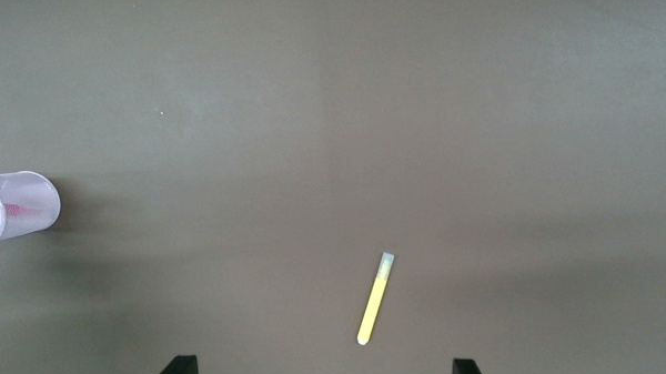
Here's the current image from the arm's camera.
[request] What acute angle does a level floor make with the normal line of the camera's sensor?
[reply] approx. 82 degrees
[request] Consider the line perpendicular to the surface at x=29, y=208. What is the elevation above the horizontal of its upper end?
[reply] approx. 6 degrees
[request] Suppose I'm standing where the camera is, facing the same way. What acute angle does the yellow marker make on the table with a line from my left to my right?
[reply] approx. 74 degrees
